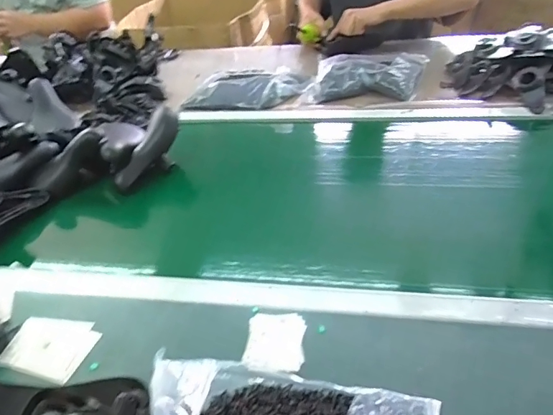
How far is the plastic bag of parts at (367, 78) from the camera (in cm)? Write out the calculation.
Edges: (314, 80), (421, 76)
Actual size ≈ 26.6 cm
Apparent size = √((421 - 314)² + (80 - 76)²) = 107 px
Focal length ≈ 430 px
Distance = focal length · actual size / apparent size = 430 · 26.6 / 107 = 106.9 cm
